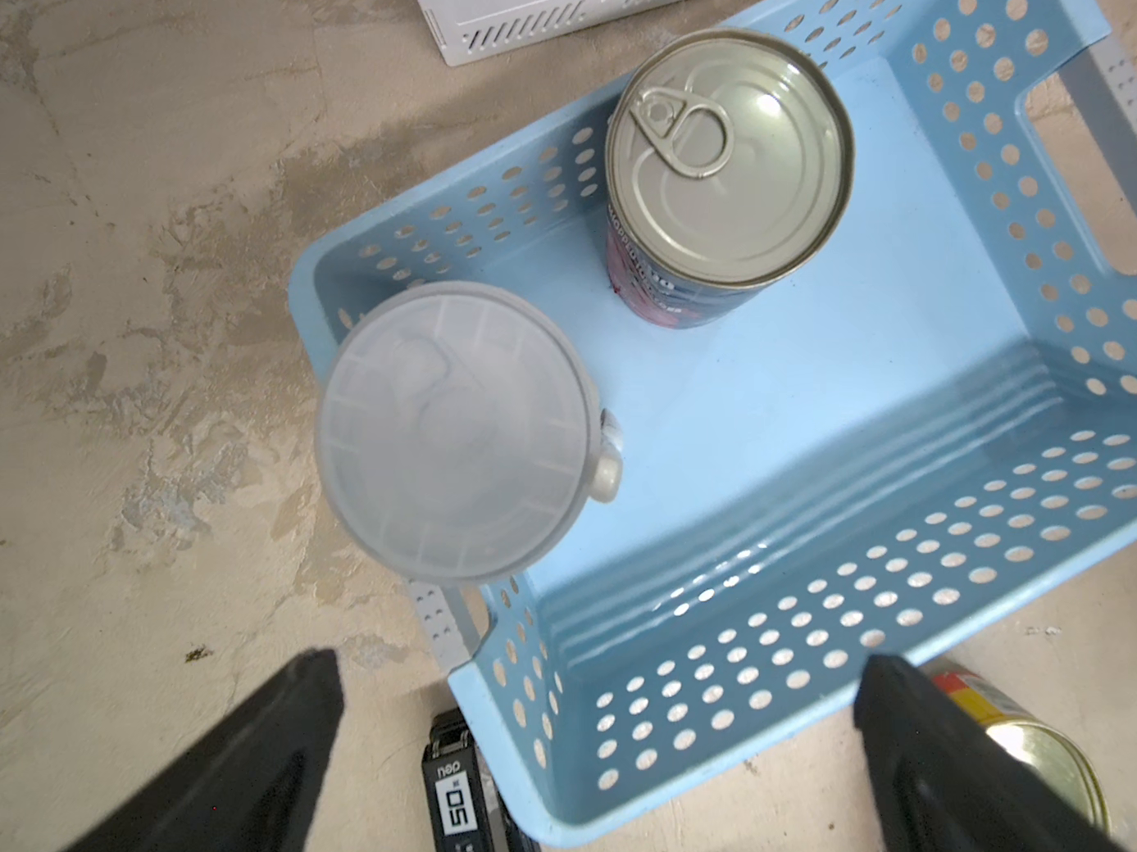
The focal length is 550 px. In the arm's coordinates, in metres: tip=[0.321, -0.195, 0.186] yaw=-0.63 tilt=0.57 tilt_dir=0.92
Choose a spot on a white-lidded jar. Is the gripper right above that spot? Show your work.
White-lidded jar: at (468, 454)
Going straight down, the gripper lands at: (604, 522)
Offset right in the image ≈ -0.030 m
Offset up in the image ≈ 0.035 m
Image right, in the arm's axes = (cos(yaw), sin(yaw)) = (cos(-0.63), sin(-0.63)) = (0.808, -0.589)
Image up, in the arm's axes = (-sin(yaw), cos(yaw)) = (0.589, 0.808)
Move = offset right × image right + offset up × image up = -0.030 × (0.808, -0.589) + 0.035 × (0.589, 0.808) = (-0.004, 0.046) m
Target = tip + move = (0.321, -0.195) + (-0.004, 0.046) = (0.317, -0.149) m
Distance to move = √((-0.004)² + 0.046²) = 0.046 m
Lined up (within 0.02 m)? 0.046 ≥ 0.02, so no
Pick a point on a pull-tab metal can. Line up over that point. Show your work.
Pull-tab metal can: at (730, 136)
Going straight down, the gripper lands at: (604, 522)
Offset right in the image ≈ 0.037 m
Offset up in the image ≈ 0.120 m
Image right, in the arm's axes = (cos(yaw), sin(yaw)) = (cos(-0.63), sin(-0.63)) = (0.808, -0.589)
Image up, in the arm's axes = (-sin(yaw), cos(yaw)) = (0.589, 0.808)
Move = offset right × image right + offset up × image up = 0.037 × (0.808, -0.589) + 0.120 × (0.589, 0.808) = (0.101, 0.075) m
Target = tip + move = (0.321, -0.195) + (0.101, 0.075) = (0.422, -0.120) m
Distance to move = √(0.101² + 0.075²) = 0.126 m
Lined up before moving (within 0.02 m)? 0.126 ≥ 0.02, so no
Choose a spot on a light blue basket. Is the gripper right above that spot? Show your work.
Light blue basket: at (960, 410)
Going straight down, the gripper lands at: (604, 522)
Offset right in the image ≈ 0.173 m
Offset up in the image ≈ 0.048 m
Image right, in the arm's axes = (cos(yaw), sin(yaw)) = (cos(-0.63), sin(-0.63)) = (0.808, -0.589)
Image up, in the arm's axes = (-sin(yaw), cos(yaw)) = (0.589, 0.808)
Move = offset right × image right + offset up × image up = 0.173 × (0.808, -0.589) + 0.048 × (0.589, 0.808) = (0.168, -0.063) m
Target = tip + move = (0.321, -0.195) + (0.168, -0.063) = (0.489, -0.258) m
Distance to move = √(0.168² + (-0.063)²) = 0.179 m
Lined up (within 0.02 m)? 0.179 ≥ 0.02, so no
